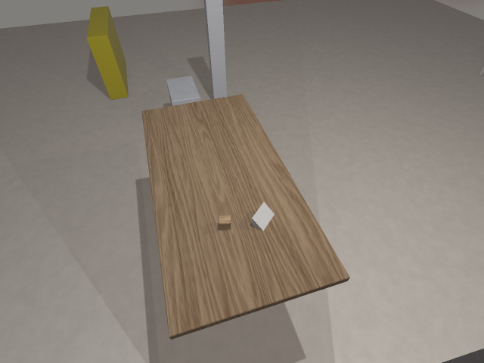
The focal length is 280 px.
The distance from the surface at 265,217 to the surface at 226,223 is 13.7 cm.
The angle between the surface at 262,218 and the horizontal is 42 degrees.
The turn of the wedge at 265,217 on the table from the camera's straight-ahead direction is 32 degrees.
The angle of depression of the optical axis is 48 degrees.
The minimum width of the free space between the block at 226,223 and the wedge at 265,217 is 6.9 cm.
